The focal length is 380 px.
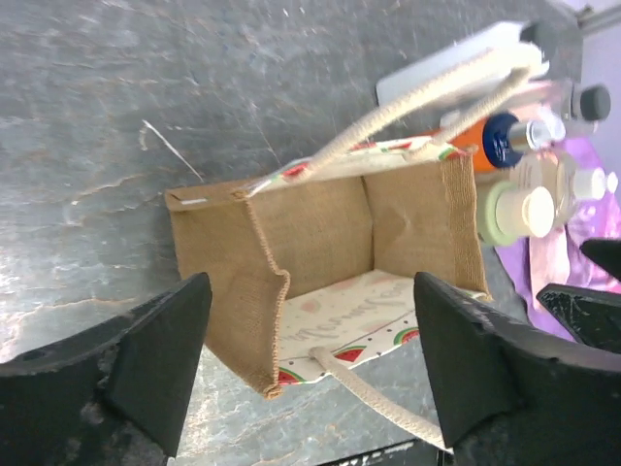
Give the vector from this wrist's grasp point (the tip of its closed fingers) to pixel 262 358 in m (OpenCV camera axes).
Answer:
(-0.029, 0.055, 0.073)

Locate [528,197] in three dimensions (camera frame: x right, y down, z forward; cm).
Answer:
(19.8, -3.2, 35.2)

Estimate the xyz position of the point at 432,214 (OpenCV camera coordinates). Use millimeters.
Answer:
(107, -17, 349)

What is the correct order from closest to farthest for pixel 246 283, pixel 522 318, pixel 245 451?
pixel 246 283, pixel 245 451, pixel 522 318

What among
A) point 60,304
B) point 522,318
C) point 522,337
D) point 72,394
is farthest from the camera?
point 522,318

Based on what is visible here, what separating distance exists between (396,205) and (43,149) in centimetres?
31.0

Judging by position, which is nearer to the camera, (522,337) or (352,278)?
(522,337)

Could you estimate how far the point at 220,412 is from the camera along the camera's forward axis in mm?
353

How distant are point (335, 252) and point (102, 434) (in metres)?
0.35

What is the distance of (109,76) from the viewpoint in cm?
30.2

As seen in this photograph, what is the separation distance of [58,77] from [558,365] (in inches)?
13.90

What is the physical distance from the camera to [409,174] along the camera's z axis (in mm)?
365

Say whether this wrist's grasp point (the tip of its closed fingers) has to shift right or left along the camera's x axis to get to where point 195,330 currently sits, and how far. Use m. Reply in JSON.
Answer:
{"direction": "left", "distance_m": 0.039}

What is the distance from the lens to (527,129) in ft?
1.11

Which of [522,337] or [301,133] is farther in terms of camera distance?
[301,133]

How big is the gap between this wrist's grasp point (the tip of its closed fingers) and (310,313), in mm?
209

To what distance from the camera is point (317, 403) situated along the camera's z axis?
0.41 m

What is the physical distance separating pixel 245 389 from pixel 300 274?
0.409 ft

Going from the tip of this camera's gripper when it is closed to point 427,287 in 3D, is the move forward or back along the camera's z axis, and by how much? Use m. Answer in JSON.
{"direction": "back", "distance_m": 0.018}

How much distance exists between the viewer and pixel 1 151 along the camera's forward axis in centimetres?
26.7

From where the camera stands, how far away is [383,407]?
0.21 metres

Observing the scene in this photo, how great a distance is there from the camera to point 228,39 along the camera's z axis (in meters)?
0.35

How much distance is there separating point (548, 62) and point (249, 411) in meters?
0.42

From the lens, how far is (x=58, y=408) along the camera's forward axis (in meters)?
0.06

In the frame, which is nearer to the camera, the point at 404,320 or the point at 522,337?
the point at 522,337

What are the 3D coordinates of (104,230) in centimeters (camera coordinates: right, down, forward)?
(-17.0, -0.1, 30.1)

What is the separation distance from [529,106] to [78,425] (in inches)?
18.26
